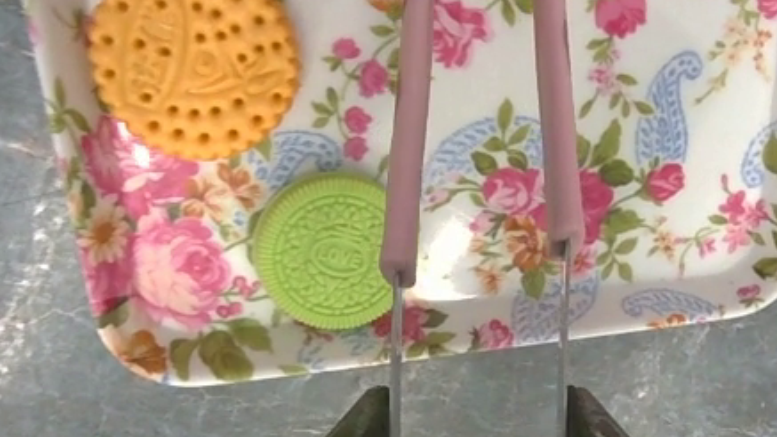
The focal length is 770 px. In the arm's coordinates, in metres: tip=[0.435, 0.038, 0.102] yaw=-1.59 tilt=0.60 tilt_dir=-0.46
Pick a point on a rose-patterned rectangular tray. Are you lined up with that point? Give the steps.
Rose-patterned rectangular tray: pixel (704, 9)
Going straight down, the gripper lands at: (395, 272)
Error right in the image ≈ 0.094 m
Error up in the image ≈ 0.073 m
Image right, in the arm's axes = (cos(yaw), sin(yaw)) = (cos(-1.59), sin(-1.59)) = (-0.019, -1.000)
Image up, in the arm's axes = (-sin(yaw), cos(yaw)) = (1.000, -0.019)
Move = error right × image right + error up × image up = 0.094 × (-0.019, -1.000) + 0.073 × (1.000, -0.019) = (0.071, -0.095) m
New position = tip + move = (0.435, 0.038) + (0.071, -0.095) = (0.506, -0.057) m
Length of the move = √(0.071² + (-0.095)²) = 0.119 m
Lined up (within 0.02 m)? 0.119 ≥ 0.02, so no
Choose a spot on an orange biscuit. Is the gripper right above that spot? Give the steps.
Orange biscuit: pixel (191, 29)
Going straight down, the gripper lands at: (395, 272)
Error right in the image ≈ -0.047 m
Error up in the image ≈ 0.069 m
Image right, in the arm's axes = (cos(yaw), sin(yaw)) = (cos(-1.59), sin(-1.59)) = (-0.019, -1.000)
Image up, in the arm's axes = (-sin(yaw), cos(yaw)) = (1.000, -0.019)
Move = error right × image right + error up × image up = -0.047 × (-0.019, -1.000) + 0.069 × (1.000, -0.019) = (0.070, 0.046) m
New position = tip + move = (0.435, 0.038) + (0.070, 0.046) = (0.505, 0.084) m
Length of the move = √(0.070² + 0.046²) = 0.084 m
Lined up (within 0.02 m)? 0.084 ≥ 0.02, so no
